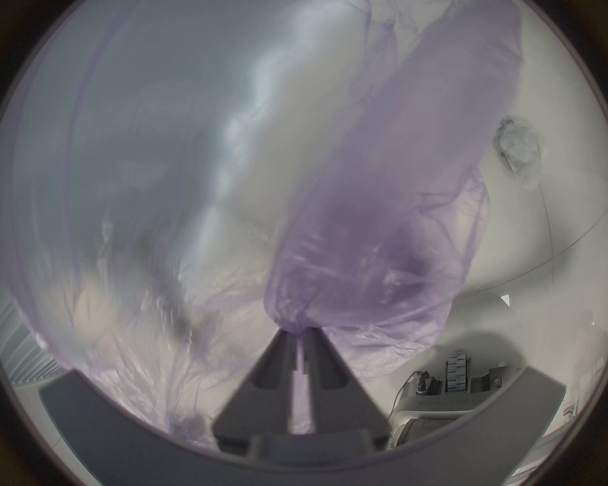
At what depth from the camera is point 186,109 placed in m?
0.303
